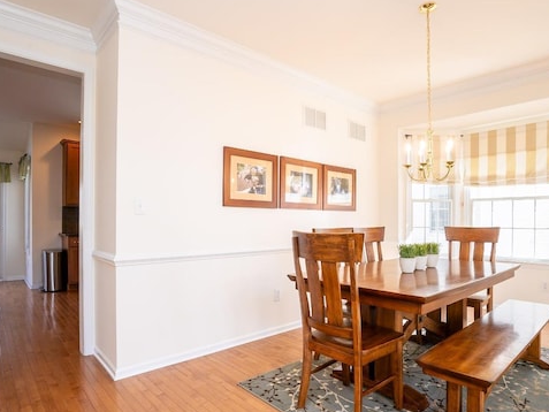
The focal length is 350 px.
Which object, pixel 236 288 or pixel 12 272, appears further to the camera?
pixel 12 272

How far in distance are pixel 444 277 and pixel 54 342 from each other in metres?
3.54

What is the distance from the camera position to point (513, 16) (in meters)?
2.80

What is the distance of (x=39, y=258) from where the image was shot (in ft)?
20.3

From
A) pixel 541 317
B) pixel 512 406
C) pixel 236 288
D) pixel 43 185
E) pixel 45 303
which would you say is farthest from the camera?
pixel 43 185

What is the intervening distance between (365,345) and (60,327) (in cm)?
352

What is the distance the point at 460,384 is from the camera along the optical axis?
173cm

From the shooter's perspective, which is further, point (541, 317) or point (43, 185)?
point (43, 185)

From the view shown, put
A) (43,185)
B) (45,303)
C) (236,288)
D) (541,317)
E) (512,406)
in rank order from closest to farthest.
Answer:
(512,406), (541,317), (236,288), (45,303), (43,185)

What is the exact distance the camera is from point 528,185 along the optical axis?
434 cm

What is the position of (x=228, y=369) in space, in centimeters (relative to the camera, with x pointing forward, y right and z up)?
(276, -36, -130)

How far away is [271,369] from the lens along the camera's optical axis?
2737 mm

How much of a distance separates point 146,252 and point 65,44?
187cm

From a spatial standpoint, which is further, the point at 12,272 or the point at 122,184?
the point at 12,272

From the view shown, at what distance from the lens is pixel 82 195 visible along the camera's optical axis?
10.4 feet

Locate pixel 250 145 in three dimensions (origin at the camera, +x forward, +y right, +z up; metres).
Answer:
(3.50, -0.23, 0.58)

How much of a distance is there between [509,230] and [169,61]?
4457 millimetres

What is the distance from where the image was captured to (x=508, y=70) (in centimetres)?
379

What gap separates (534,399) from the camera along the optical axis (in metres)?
2.19

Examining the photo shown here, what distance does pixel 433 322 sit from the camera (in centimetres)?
298

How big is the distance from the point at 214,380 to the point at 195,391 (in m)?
0.20

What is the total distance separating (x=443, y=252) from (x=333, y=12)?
143 inches

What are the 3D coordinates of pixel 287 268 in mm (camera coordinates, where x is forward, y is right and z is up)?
(3785, 141, -680)
